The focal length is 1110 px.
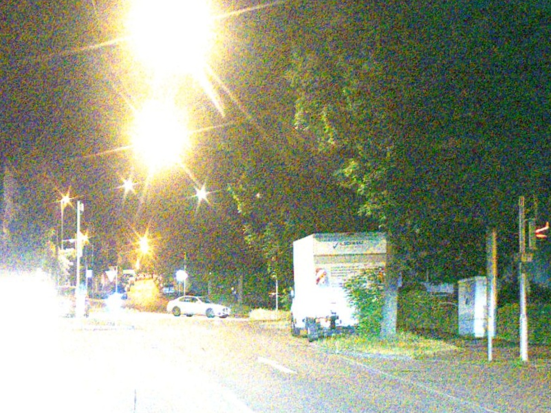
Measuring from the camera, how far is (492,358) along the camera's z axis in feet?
78.9

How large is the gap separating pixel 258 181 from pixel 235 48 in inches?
199

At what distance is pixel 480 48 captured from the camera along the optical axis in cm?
2558

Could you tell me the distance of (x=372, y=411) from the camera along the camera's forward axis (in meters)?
14.4

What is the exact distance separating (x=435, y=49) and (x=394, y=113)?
8.61ft

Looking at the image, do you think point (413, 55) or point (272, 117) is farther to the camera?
point (272, 117)

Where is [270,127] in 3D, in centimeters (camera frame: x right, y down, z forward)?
(-21, -292, 4378)

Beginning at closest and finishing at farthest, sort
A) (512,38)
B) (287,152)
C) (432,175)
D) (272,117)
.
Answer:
1. (512,38)
2. (432,175)
3. (287,152)
4. (272,117)

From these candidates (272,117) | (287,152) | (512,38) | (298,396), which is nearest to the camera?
(298,396)

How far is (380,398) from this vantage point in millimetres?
16519

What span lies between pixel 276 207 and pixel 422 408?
30318 mm

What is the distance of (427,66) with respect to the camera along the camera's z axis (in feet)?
85.0

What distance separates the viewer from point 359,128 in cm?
2768

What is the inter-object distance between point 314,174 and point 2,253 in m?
32.6

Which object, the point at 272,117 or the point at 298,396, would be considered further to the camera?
the point at 272,117

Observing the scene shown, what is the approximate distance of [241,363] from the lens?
75.9 ft

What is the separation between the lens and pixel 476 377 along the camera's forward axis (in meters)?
19.8

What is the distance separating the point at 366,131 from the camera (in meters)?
27.6

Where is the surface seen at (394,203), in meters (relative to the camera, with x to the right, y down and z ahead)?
(3.05, -0.06, 29.20)

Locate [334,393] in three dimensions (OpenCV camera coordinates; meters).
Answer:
(0.90, 2.71, 16.91)

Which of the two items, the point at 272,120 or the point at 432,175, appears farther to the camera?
the point at 272,120

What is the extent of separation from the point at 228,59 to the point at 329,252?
1495cm

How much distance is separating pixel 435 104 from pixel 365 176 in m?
2.49
